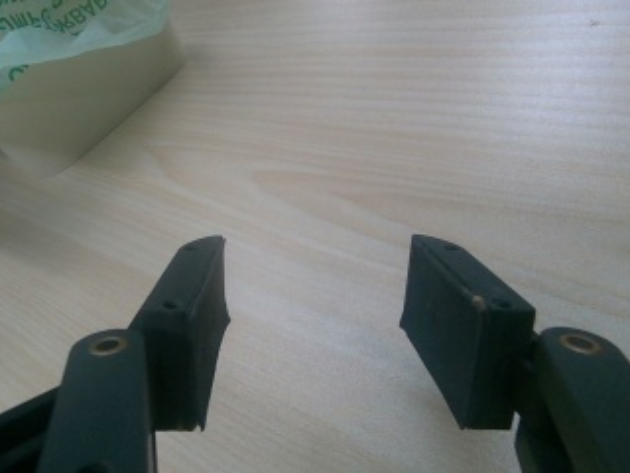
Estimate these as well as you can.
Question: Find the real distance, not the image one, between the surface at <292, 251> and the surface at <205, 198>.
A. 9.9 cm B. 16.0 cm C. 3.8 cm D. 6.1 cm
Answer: D

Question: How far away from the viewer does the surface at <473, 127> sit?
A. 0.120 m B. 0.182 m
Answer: B

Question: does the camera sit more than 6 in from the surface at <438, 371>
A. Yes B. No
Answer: B

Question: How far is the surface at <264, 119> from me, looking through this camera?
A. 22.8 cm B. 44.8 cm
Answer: A

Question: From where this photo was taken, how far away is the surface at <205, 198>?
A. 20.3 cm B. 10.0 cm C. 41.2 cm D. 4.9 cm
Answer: A

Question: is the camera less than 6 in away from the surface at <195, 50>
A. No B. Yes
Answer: A

